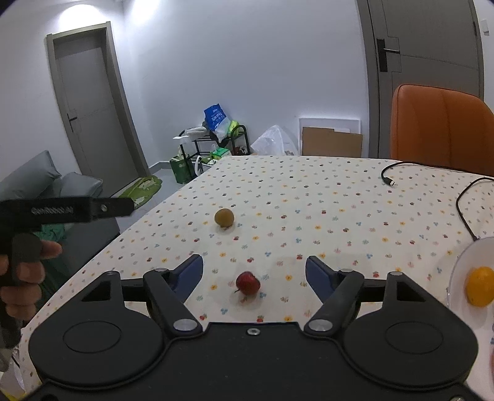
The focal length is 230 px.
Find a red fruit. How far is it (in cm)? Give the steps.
Location: (247, 284)
Opposite edges: (240, 291), (255, 276)
Span in pixels = √((255 − 240)² + (291 − 276)²) = 21 px
Physical span ≈ 2.1 cm
Distance = focal length × physical span / span in pixels = 230 × 2.1 / 21 = 23.0 cm
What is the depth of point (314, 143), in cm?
161.7
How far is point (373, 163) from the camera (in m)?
0.415
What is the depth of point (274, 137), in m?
1.597
